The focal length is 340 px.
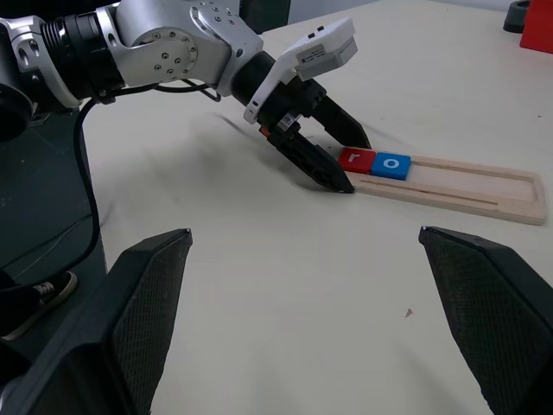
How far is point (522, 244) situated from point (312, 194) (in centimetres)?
14.9

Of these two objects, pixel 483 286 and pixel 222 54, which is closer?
pixel 483 286

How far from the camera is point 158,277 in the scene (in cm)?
7.6

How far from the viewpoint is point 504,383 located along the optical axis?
6.7 cm

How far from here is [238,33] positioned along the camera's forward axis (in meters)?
0.275

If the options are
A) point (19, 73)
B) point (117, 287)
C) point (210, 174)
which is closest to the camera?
point (117, 287)

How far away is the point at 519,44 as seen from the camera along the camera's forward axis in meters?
0.489

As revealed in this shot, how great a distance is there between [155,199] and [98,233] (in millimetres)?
55

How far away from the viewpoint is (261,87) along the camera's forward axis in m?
0.267

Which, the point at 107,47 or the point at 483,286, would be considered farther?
the point at 107,47

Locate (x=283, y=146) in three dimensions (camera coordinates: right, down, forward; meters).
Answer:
(0.010, -0.051, 0.285)

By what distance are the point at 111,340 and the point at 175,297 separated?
0.033 m

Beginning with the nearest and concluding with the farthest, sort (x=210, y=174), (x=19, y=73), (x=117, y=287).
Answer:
(x=117, y=287), (x=19, y=73), (x=210, y=174)

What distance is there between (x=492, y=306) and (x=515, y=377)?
1.3cm

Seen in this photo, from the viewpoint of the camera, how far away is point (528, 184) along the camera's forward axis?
0.260 meters

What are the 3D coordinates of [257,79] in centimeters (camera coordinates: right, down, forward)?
(-1.2, -10.4, 27.6)

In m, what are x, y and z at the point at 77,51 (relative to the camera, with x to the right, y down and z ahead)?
(-0.139, -0.111, 0.240)

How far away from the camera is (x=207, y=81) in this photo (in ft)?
0.944

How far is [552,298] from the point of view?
0.062 m

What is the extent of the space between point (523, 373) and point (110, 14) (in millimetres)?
295

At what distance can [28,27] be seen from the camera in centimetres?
23.4

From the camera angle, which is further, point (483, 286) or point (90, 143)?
point (90, 143)

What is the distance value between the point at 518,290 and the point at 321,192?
0.733 feet
